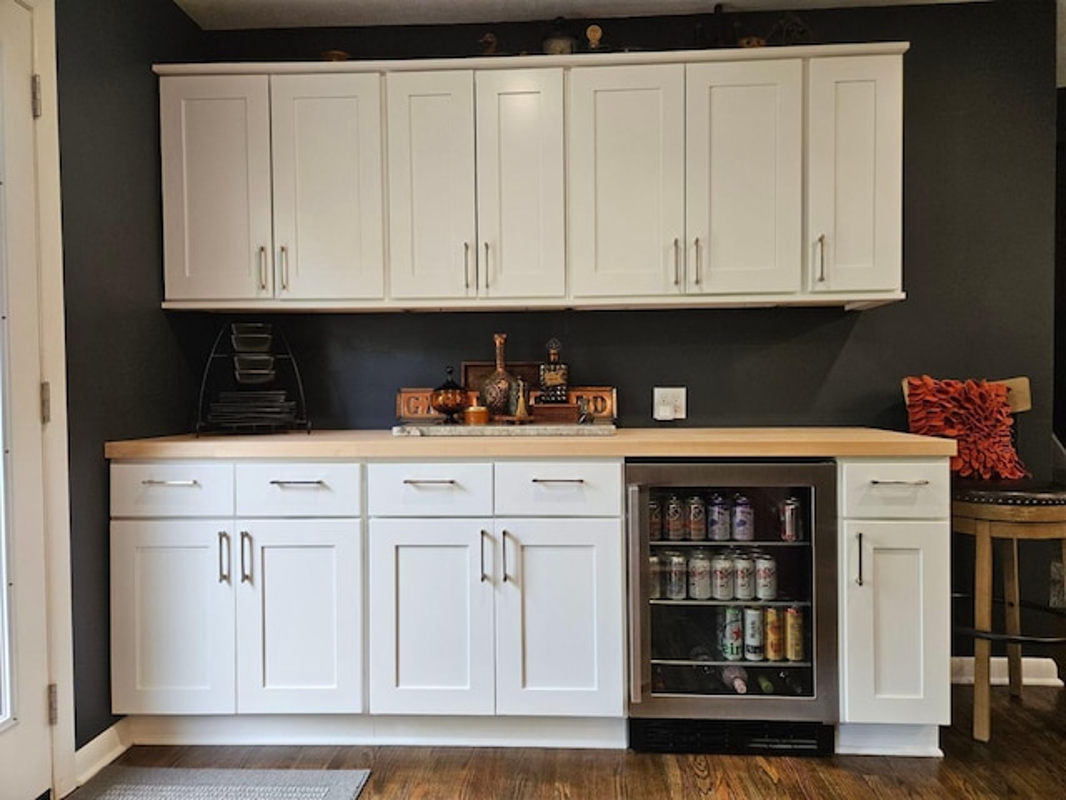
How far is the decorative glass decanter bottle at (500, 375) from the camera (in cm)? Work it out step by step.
Edge pixels: (501, 332), (497, 416)
True size ~ 32.4 cm
Apparent size = sqrt((501 - 497)**2 + (416 - 332)**2) = 84 px
Focal length ~ 700 px
Distance = focal length * true size / apparent size = 700 * 32.4 / 84 = 270.0 cm
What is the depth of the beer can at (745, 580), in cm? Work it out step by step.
Edge pixels: (744, 554), (744, 601)
True size ~ 15.2 cm
Apparent size = 601 - 554 = 47 px
Distance = focal length * true size / apparent size = 700 * 15.2 / 47 = 226.4 cm
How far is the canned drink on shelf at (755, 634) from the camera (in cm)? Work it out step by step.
Edge pixels: (754, 608), (754, 661)
True size ~ 17.1 cm
Apparent size = 661 - 608 = 53 px
Distance = focal length * true size / apparent size = 700 * 17.1 / 53 = 225.8 cm
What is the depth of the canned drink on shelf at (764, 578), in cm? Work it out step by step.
Edge pixels: (765, 554), (766, 601)
True size ~ 14.9 cm
Apparent size = sqrt((766 - 765)**2 + (601 - 554)**2) = 47 px
Distance = focal length * true size / apparent size = 700 * 14.9 / 47 = 221.9 cm
